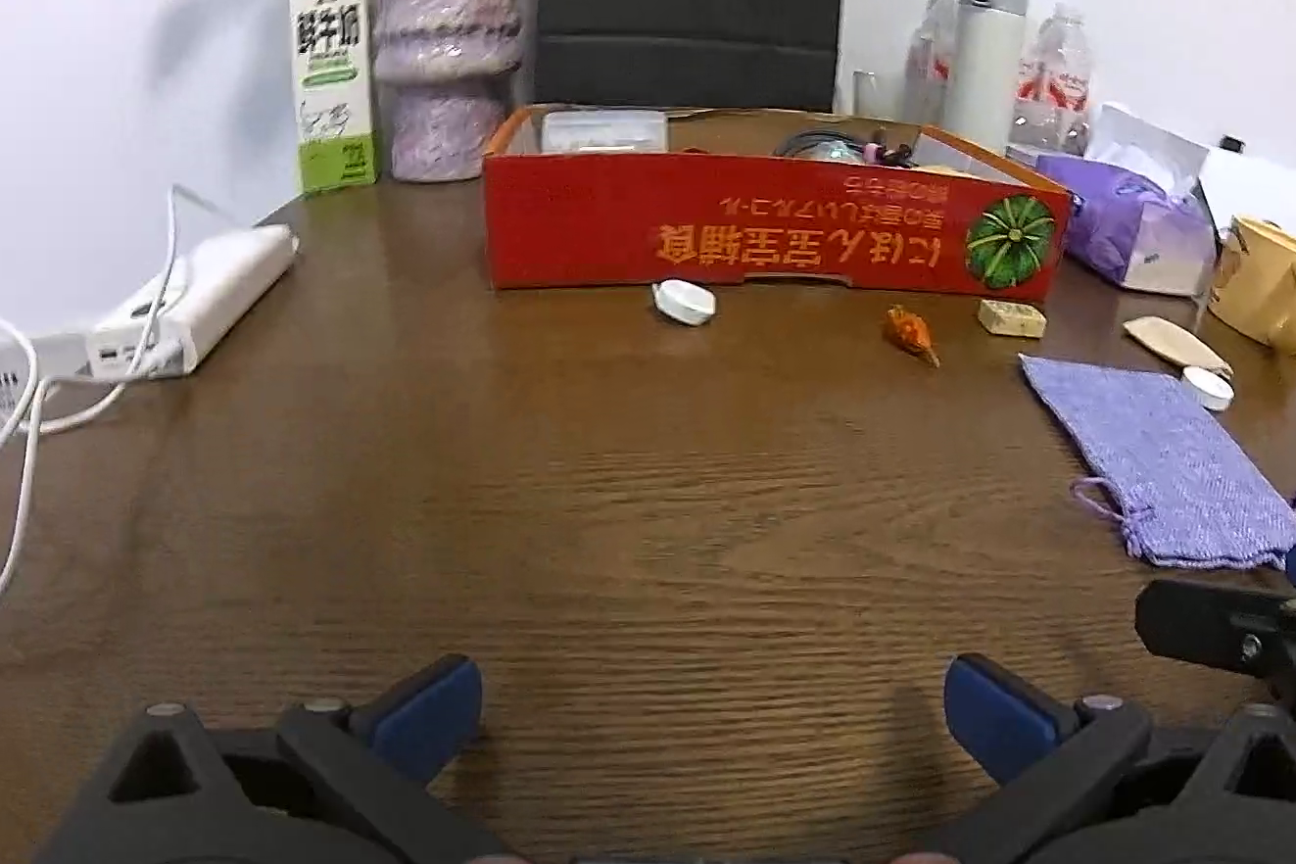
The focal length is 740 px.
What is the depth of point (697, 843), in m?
0.13
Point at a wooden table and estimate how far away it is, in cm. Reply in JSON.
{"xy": [621, 512], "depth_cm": 21.7}
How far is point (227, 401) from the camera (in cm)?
25.7
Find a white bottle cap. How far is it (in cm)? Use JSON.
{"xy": [1209, 388], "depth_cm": 30.8}
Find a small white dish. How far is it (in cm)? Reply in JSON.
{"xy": [683, 301], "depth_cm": 32.2}
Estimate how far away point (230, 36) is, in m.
0.53
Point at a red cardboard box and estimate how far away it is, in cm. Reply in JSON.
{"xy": [770, 226], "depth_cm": 35.2}
